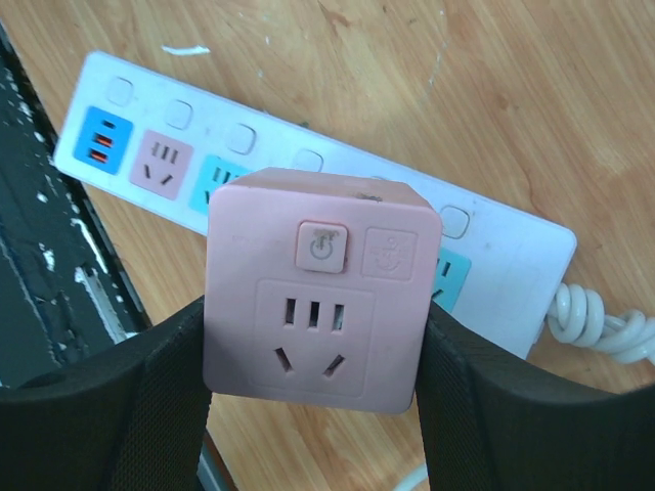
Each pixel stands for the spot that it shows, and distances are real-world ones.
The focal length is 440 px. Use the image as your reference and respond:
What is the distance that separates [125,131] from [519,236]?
0.230 meters

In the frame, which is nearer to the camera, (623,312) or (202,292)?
(623,312)

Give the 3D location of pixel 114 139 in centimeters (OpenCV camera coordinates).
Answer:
(-12.8, -6.4, 26.5)

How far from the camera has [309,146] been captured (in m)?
0.241

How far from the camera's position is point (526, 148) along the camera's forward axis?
247mm

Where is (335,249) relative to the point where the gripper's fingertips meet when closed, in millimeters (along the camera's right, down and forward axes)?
(6, -18, -41)

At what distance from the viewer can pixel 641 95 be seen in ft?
0.768

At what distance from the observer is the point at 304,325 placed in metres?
0.114

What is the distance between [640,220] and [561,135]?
63 millimetres

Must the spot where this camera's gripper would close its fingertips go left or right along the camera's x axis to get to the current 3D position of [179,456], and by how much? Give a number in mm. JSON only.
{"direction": "left", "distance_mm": 32}

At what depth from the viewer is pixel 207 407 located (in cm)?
12.9

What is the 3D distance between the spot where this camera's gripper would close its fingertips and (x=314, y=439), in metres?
0.164

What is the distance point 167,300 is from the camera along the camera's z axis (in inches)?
11.58

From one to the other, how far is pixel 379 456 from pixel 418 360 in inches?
7.21

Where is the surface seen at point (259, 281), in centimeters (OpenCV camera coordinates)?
(-1.7, 0.9, 11.2)

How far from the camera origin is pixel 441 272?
0.750 feet

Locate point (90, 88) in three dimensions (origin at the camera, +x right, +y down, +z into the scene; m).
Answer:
(-0.144, -0.095, 0.267)

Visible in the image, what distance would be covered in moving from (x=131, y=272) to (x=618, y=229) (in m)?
0.300

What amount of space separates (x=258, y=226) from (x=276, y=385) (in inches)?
1.70

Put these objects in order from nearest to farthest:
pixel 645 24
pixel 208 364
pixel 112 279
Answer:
pixel 208 364 → pixel 645 24 → pixel 112 279

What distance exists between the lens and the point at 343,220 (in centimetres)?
10.8

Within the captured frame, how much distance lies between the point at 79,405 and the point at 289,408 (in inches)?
9.03

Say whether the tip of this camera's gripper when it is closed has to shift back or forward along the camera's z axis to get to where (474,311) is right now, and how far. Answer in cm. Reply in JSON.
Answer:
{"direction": "forward", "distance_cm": 7.7}

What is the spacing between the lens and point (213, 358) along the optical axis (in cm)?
11.8

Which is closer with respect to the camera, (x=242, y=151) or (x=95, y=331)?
(x=242, y=151)

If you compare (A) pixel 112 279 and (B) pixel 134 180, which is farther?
(A) pixel 112 279

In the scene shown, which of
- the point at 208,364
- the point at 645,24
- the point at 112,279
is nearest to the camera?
the point at 208,364
